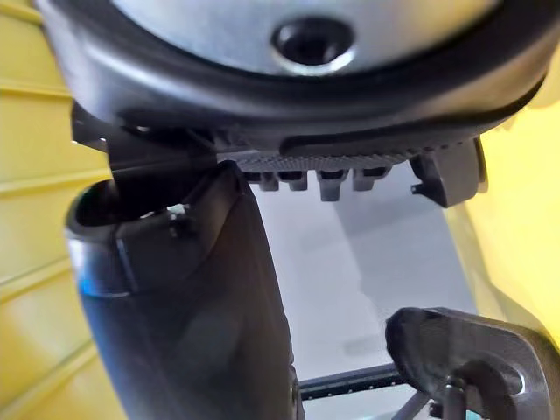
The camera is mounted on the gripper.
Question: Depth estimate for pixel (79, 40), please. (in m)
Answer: About 0.046 metres.

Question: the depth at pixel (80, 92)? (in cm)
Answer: It's roughly 5.5 centimetres from the lens.

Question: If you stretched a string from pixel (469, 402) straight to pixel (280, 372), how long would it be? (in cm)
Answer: Somewhere around 27.4 centimetres.

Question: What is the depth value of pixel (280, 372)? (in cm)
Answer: I'd estimate 8.1 centimetres.

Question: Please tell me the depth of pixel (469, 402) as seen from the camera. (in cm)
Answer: That's 24.8 centimetres.

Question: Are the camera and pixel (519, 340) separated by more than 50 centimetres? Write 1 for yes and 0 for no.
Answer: 0

